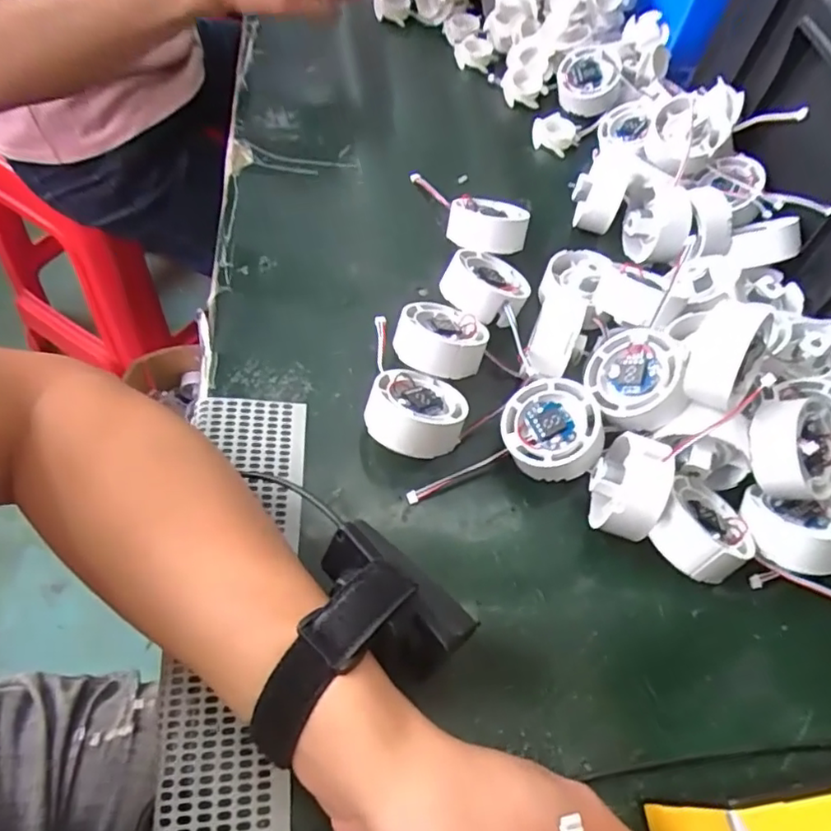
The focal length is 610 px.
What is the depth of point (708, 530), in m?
0.315
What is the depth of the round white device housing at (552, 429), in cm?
35.0
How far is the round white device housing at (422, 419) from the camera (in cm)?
34.3
